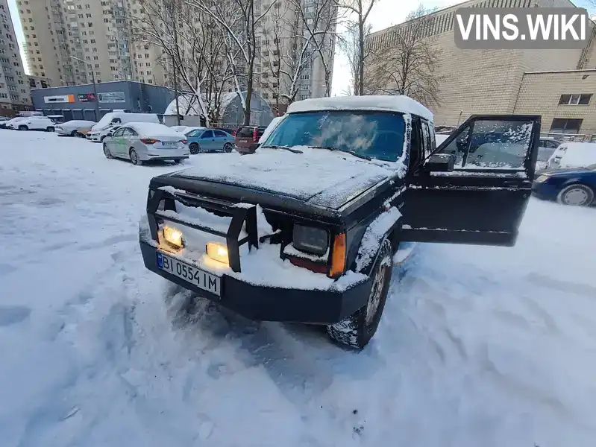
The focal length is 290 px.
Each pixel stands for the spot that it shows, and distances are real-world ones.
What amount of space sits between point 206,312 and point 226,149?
14.7 m

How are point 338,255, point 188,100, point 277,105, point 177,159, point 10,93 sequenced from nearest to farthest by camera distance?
point 338,255 → point 177,159 → point 277,105 → point 188,100 → point 10,93

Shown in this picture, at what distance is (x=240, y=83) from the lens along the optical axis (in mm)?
31719

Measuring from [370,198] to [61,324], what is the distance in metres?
2.46

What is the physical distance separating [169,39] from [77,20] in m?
74.5

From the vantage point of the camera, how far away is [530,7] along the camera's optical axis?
2711 cm

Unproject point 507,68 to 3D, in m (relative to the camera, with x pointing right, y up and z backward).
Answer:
(19.73, 14.57, -27.62)

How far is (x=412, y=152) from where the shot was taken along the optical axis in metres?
2.87

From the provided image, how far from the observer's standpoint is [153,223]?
7.20 ft

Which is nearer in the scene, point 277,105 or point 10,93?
point 277,105

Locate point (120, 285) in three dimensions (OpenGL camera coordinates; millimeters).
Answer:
(-1674, -587, -2768)

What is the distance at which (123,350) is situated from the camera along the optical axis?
207 centimetres

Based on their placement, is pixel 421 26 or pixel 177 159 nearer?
pixel 177 159

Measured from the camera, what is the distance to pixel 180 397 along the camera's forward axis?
70.2 inches

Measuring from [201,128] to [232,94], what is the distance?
20683 millimetres

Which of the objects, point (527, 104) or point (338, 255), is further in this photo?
point (527, 104)

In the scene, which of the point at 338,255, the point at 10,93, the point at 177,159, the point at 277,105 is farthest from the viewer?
the point at 10,93

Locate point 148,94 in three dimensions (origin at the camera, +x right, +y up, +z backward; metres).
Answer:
(-19.78, 17.06, -38.91)

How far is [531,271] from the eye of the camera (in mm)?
3422

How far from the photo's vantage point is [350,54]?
24.5 meters

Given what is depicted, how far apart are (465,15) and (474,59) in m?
5.37

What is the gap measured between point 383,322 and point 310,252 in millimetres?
1251

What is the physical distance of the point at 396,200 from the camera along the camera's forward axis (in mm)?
2545
